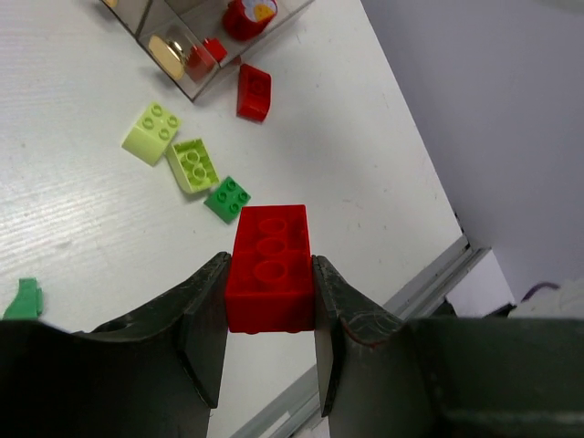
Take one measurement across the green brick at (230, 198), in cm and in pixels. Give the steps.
Physical span ~ 3.5 cm
Edge pixels: (216, 213), (241, 187)
Span in the image = sqrt((241 - 216)**2 + (213 - 187)**2) = 36 px
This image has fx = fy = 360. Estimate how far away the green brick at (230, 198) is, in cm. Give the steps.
Depth = focal length * physical span / span in the image = 360 * 3.5 / 36 = 35.0 cm
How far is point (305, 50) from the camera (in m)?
0.486
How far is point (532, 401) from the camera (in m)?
0.029
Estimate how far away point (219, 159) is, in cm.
37.2
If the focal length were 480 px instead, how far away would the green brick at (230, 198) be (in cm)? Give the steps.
Depth = focal length * physical span / span in the image = 480 * 3.5 / 36 = 46.7 cm
